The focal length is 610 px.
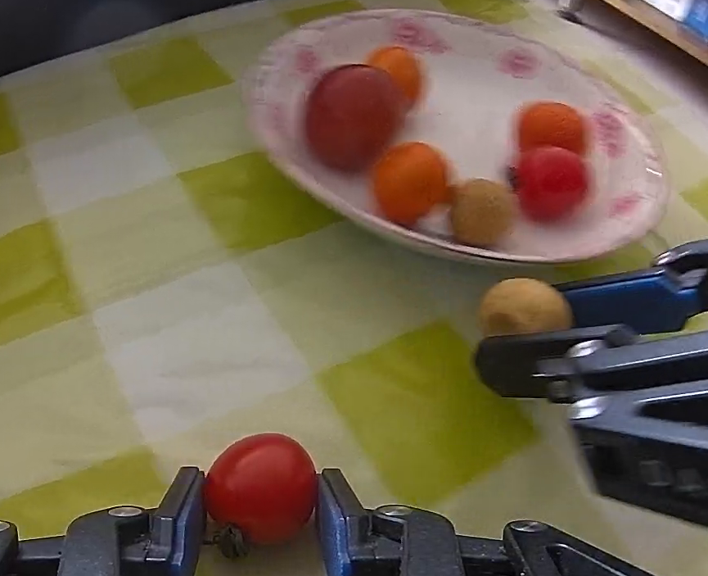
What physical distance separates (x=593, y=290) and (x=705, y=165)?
7.99 inches

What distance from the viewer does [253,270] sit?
221 mm

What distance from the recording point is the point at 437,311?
22.1 cm

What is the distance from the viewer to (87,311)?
0.199 meters

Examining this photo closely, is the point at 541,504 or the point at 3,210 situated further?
the point at 3,210

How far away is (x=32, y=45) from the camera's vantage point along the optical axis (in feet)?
0.952

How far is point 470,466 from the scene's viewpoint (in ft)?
0.595

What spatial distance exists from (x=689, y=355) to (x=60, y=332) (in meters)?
0.187

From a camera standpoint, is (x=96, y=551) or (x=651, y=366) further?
(x=651, y=366)

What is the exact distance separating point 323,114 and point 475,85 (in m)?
0.114

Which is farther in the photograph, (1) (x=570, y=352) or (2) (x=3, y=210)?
(2) (x=3, y=210)

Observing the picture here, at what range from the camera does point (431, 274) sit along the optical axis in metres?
0.232

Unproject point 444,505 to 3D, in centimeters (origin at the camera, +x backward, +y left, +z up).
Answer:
(-17.1, -2.8, -6.3)

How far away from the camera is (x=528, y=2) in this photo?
1.340ft

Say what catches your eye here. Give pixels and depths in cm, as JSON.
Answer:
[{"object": "red tomato", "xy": [260, 487], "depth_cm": 13.6}]

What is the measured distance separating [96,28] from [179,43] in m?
0.050

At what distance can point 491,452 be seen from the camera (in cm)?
18.6

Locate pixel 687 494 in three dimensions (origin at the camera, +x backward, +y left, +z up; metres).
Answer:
(-0.089, -0.058, -0.033)
